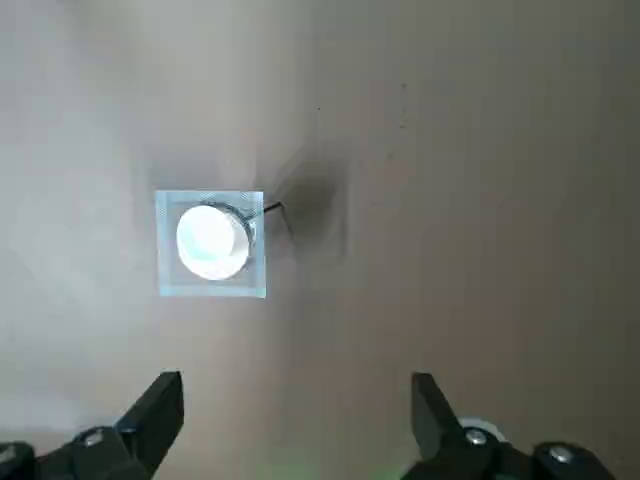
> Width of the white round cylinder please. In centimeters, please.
7.9
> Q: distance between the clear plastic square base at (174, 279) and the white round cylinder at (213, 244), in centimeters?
6.8
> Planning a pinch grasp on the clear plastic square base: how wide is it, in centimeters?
12.6
